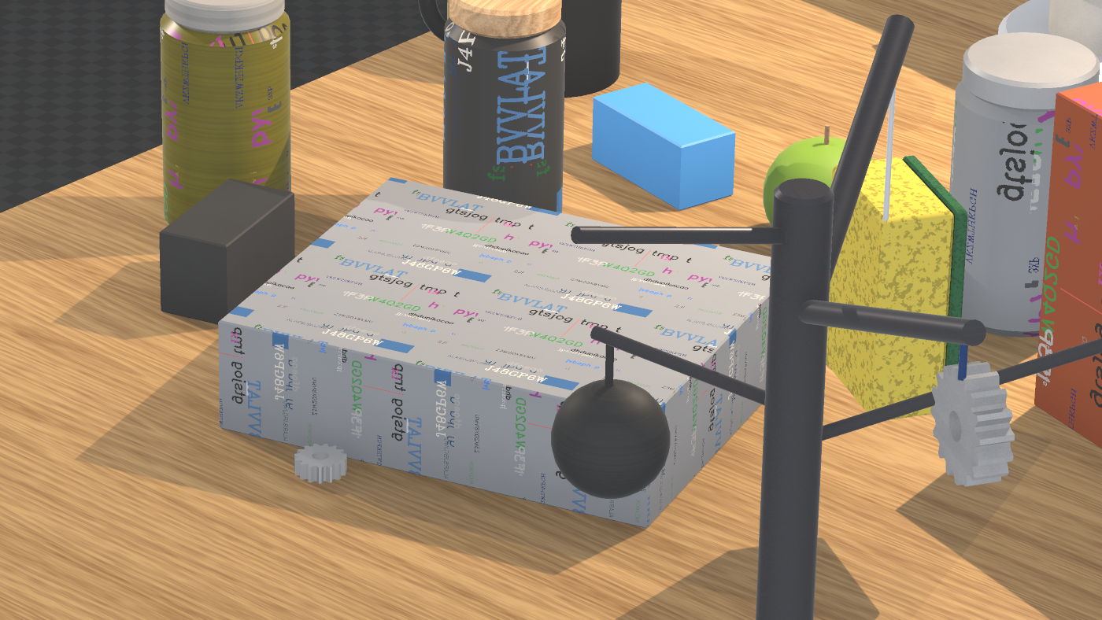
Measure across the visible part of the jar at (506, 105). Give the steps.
Actual size ≈ 6.0 cm
Edge pixels: (444, 105), (564, 106)
Size in pixels = √((564 - 444)² + (106 - 105)²) = 120 px
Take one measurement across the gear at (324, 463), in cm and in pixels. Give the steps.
Actual size ≈ 2.4 cm
Edge pixels: (294, 463), (346, 463)
Size in pixels = 346 - 294 = 52 px
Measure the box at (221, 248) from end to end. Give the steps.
Actual size ≈ 8.6 cm
Edge pixels: (160, 301), (289, 191)
Size in pixels = √((289 - 160)² + (301 - 191)²) = 170 px
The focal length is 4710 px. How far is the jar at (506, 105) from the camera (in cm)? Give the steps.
Distance from the camera = focal length · actual size / size in pixels = 4710 · 6.0 / 120 = 235.5 cm
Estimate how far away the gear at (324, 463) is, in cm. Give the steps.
Distance from the camera = focal length · actual size / size in pixels = 4710 · 2.4 / 52 = 217.4 cm
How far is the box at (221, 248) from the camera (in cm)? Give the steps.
Distance from the camera = focal length · actual size / size in pixels = 4710 · 8.6 / 170 = 238.3 cm
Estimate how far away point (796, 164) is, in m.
2.36
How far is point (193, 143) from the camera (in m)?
2.35
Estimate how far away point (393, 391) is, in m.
2.15
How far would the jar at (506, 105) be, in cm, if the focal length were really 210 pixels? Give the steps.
Distance from the camera = focal length · actual size / size in pixels = 210 · 6.0 / 120 = 10.5 cm
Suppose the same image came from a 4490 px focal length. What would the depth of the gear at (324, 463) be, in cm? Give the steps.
Distance from the camera = focal length · actual size / size in pixels = 4490 · 2.4 / 52 = 207.2 cm
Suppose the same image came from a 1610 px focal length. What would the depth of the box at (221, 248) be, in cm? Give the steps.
Distance from the camera = focal length · actual size / size in pixels = 1610 · 8.6 / 170 = 81.4 cm
